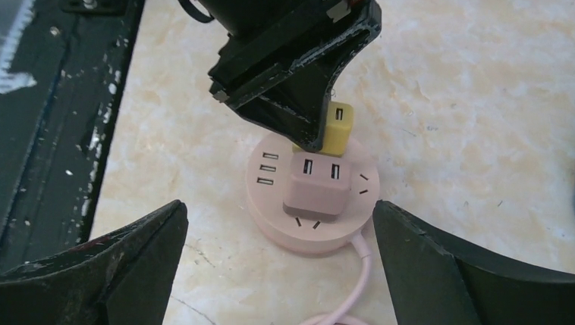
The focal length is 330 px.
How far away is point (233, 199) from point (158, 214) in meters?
0.17

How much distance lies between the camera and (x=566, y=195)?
294 mm

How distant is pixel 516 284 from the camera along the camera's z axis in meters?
0.06

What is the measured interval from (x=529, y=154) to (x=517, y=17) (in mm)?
183

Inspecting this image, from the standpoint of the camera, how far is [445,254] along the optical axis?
0.278 feet

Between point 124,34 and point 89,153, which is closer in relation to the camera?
point 89,153

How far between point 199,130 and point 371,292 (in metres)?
0.21

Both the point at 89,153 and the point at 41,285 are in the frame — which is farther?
the point at 89,153

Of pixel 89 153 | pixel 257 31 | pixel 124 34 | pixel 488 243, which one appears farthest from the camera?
pixel 124 34

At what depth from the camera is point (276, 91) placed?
199 mm

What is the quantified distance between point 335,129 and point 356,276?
0.12m

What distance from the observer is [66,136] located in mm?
312

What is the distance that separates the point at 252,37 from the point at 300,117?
0.07m

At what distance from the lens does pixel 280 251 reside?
0.897ft

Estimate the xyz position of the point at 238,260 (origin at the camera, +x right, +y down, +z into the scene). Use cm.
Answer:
(-4.0, 8.1, 27.0)

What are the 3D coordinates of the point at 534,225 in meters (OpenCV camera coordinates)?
(0.217, 0.055, 0.283)

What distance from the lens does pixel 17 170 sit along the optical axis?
0.963 feet

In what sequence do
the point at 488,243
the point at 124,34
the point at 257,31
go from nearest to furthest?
the point at 257,31 < the point at 488,243 < the point at 124,34

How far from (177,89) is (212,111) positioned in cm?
4.7

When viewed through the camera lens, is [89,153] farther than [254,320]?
Yes

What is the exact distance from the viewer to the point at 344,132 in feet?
0.77

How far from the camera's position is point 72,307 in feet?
0.23

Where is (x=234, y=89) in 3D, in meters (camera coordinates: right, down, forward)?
(-0.030, -0.042, 0.186)
